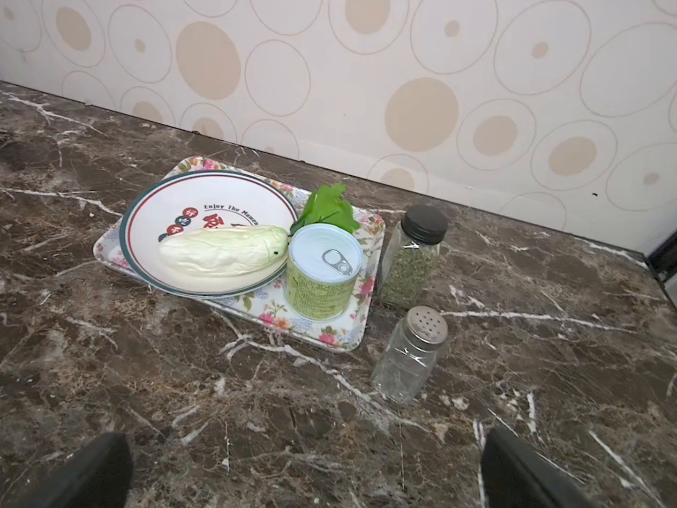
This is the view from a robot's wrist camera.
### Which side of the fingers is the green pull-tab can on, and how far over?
Taken left-right from the claw, the green pull-tab can is located 2.0 cm to the right.

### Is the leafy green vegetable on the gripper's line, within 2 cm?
No.

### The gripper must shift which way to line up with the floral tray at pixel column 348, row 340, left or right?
Relative to my fingers, the floral tray is on my right.

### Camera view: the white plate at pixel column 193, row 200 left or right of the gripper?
The lateral correction needed for the white plate is to the left.

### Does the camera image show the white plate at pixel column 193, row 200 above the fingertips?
Yes.

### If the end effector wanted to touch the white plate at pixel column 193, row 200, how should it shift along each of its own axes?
Using the gripper's own axes, the move from the fingertips to the white plate at pixel column 193, row 200 is 13.9 cm to the left, 7.1 cm down and 37.3 cm forward.

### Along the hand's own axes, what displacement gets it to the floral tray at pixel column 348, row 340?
The fingertips will meet the floral tray at pixel column 348, row 340 after a gripper-frame move of 4.5 cm to the right, 15.2 cm down and 21.8 cm forward.

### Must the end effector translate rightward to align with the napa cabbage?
No.

